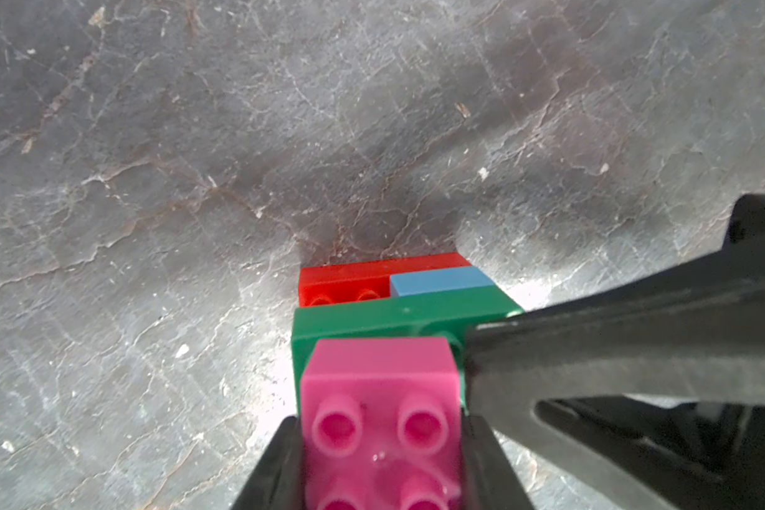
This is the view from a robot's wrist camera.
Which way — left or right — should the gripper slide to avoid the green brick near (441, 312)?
left
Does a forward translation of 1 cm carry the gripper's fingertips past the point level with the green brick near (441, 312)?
no
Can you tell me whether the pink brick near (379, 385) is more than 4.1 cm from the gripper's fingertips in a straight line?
no
